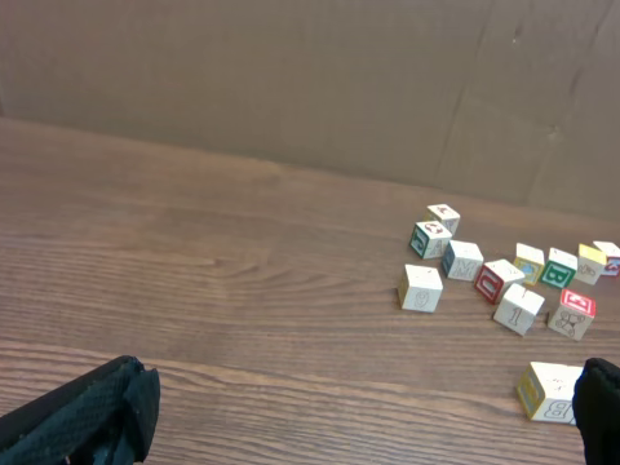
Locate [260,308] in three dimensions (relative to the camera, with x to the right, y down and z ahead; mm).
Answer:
(-40, 62, 350)

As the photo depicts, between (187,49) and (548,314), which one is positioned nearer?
(548,314)

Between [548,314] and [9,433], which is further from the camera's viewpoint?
[548,314]

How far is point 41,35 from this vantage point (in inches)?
22.65

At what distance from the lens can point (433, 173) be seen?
0.606 m

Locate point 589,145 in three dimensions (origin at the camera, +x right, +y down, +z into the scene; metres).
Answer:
(0.398, -0.125, 0.558)

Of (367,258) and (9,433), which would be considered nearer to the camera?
(9,433)

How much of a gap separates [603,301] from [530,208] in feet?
0.702

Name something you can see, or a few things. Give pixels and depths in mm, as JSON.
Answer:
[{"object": "brown cardboard wall", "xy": [323, 89], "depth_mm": 564}]

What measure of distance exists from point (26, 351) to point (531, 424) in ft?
1.127

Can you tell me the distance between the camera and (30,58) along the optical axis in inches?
23.33

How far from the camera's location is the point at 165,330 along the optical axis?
0.318 metres

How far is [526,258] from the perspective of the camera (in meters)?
0.417

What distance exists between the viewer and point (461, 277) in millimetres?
416

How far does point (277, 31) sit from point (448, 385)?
457mm

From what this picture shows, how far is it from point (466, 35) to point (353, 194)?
24.5 cm

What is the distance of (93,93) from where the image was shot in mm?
606

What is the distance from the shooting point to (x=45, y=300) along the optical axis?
330 mm
